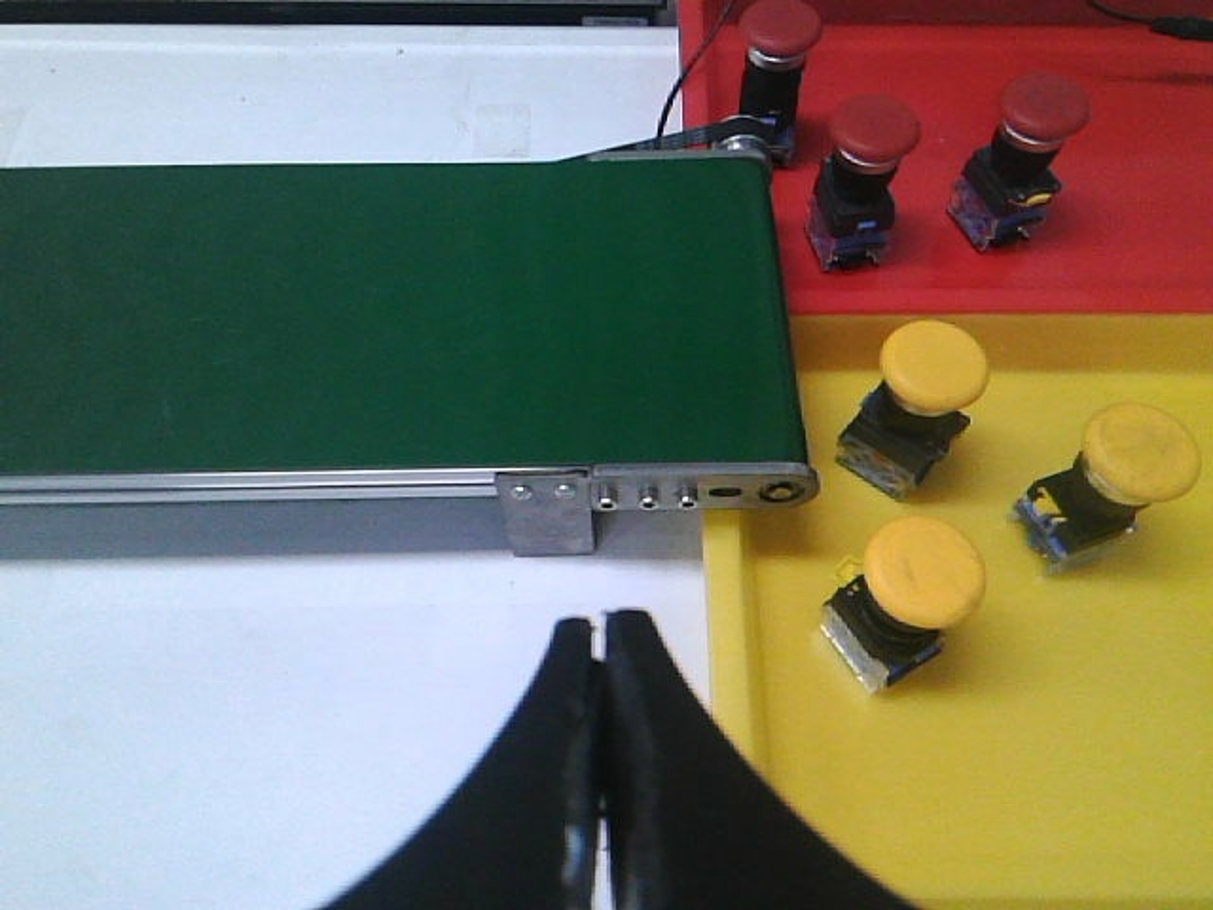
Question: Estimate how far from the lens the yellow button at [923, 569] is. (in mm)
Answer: It's about 298 millimetres away.

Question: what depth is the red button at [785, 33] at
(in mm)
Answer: Depth: 432 millimetres.

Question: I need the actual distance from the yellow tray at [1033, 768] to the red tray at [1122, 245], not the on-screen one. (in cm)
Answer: My estimate is 26.5 centimetres.

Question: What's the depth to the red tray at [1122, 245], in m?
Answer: The depth is 0.461 metres.

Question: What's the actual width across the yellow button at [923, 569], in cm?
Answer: It measures about 3.7 centimetres.

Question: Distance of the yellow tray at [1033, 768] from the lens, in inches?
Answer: Roughly 13.3 inches from the viewpoint.

